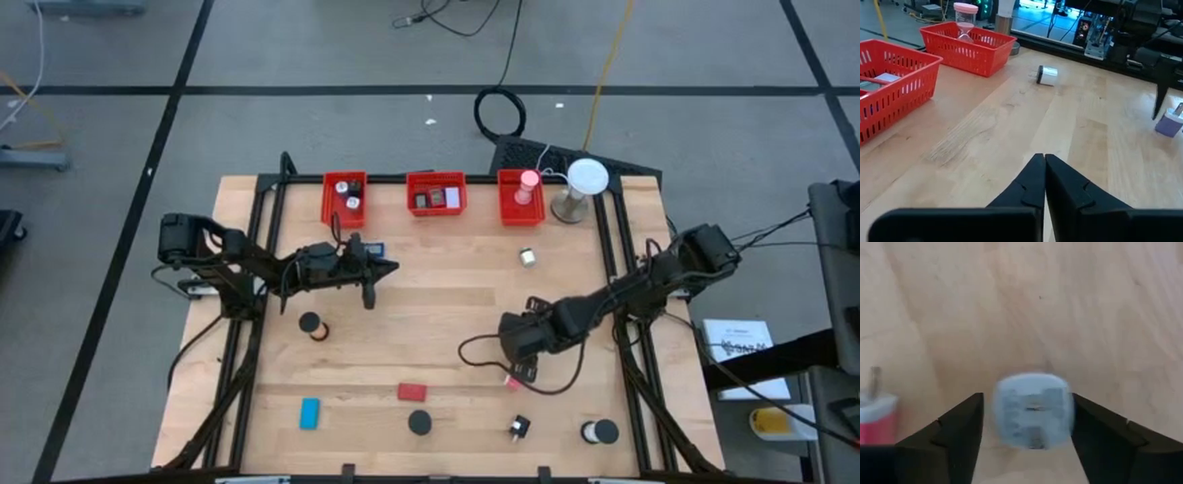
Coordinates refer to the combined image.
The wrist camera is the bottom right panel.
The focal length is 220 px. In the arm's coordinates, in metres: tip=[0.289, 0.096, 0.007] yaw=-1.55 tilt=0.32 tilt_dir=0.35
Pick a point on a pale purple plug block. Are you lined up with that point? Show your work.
Pale purple plug block: pixel (1030, 409)
Going straight down, the gripper lands at: (1024, 401)
Error right in the image ≈ 0.003 m
Error up in the image ≈ 0.002 m
Image right, in the arm's axes = (cos(yaw), sin(yaw)) = (cos(-1.55), sin(-1.55)) = (0.021, -1.000)
Image up, in the arm's axes = (-sin(yaw), cos(yaw)) = (1.000, 0.021)
Move = error right * image right + error up * image up = 0.003 * (0.021, -1.000) + 0.002 * (1.000, 0.021) = (0.002, -0.003) m
Goal = tip + move = (0.289, 0.096) + (0.002, -0.003) = (0.291, 0.093) m
Distance to move = sqrt(0.002^2 + (-0.003)^2) = 0.004 m
Lined up (within 0.02 m)? 0.004 < 0.02, so yes
